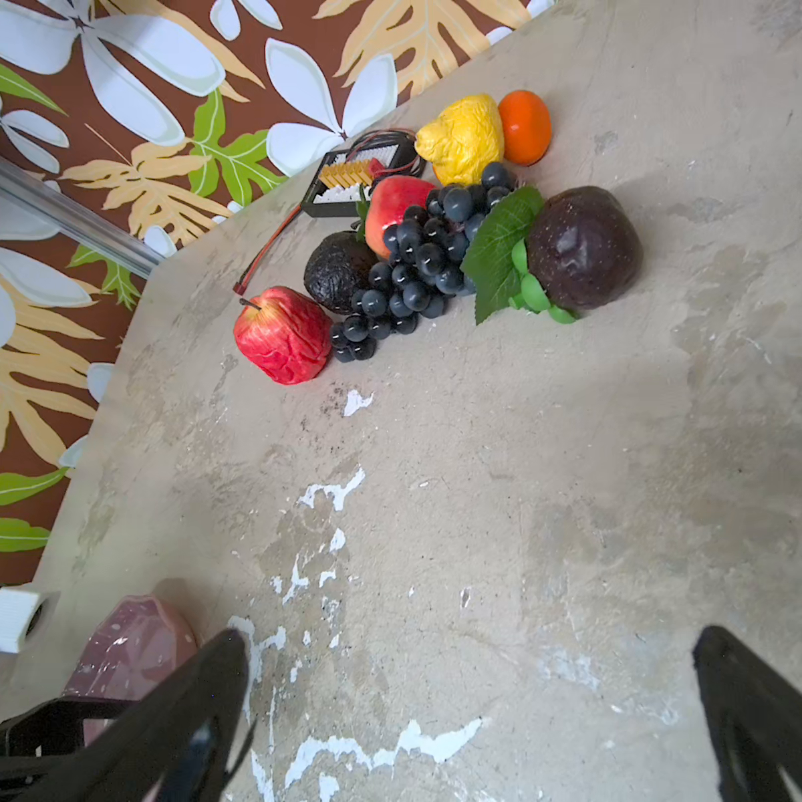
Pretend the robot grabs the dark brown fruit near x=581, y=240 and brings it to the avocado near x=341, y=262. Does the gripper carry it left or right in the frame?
Left
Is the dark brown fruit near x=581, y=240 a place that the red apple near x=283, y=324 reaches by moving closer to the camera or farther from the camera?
Closer
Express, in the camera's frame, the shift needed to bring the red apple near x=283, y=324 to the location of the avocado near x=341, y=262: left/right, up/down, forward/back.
Right 1.8in / up 1.7in / back 0.1in
